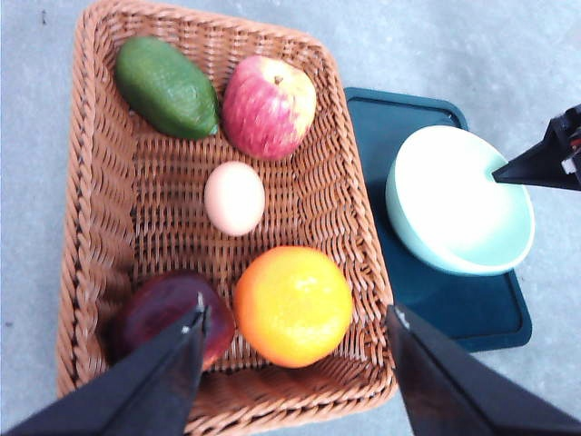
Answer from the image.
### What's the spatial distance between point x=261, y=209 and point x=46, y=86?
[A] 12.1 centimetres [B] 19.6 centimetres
B

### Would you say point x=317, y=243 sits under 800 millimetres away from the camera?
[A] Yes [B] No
A

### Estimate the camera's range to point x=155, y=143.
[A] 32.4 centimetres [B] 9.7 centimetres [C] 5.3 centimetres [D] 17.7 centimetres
A

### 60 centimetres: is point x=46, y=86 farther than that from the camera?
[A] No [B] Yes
A

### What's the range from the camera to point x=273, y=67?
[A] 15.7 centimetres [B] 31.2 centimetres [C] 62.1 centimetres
B

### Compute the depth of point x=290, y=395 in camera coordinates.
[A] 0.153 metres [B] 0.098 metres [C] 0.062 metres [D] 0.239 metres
D

